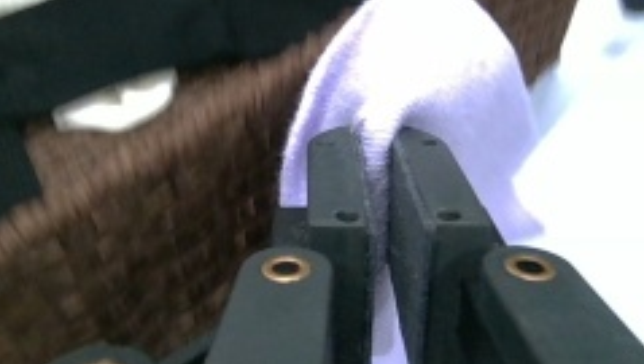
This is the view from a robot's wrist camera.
the spot at column 540, row 22 camera distance (cm): 28.3
closer: the spot at column 588, row 82 or the spot at column 22, row 257: spot at column 22, row 257
measured distance the spot at column 208, row 39 to the spot at column 588, row 82 (cm): 21.5
sensor-to-spot at column 87, row 49 distance (cm): 29.3
the spot at column 208, row 39 to the spot at column 316, row 60 depth separation (cm): 16.1
